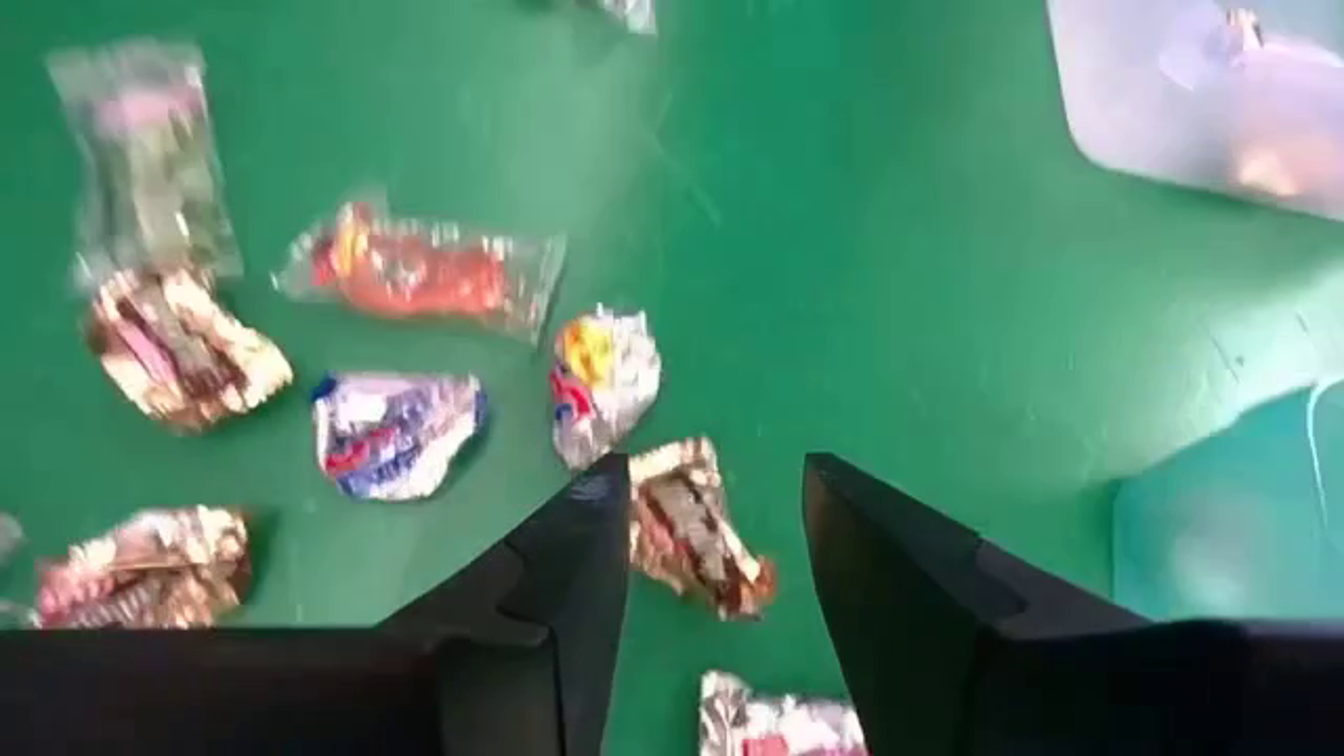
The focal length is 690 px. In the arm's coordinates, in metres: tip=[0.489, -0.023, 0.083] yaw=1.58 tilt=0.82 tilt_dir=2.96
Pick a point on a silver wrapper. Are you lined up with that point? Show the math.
Silver wrapper: at (610, 364)
Spot straight below the gripper: (656, 569)
Offset right in the image ≈ -0.015 m
Offset up in the image ≈ 0.051 m
Image right, in the arm's axes = (cos(yaw), sin(yaw)) = (cos(1.58), sin(1.58)) = (-0.009, 1.000)
Image up, in the arm's axes = (-sin(yaw), cos(yaw)) = (-1.000, -0.009)
Move = offset right × image right + offset up × image up = -0.015 × (-0.009, 1.000) + 0.051 × (-1.000, -0.009) = (-0.051, -0.015) m
Goal = tip + move = (0.489, -0.023) + (-0.051, -0.015) = (0.438, -0.038) m
Distance to move = √((-0.051)² + (-0.015)²) = 0.053 m
Lined up (within 0.02 m)? 0.053 ≥ 0.02, so no
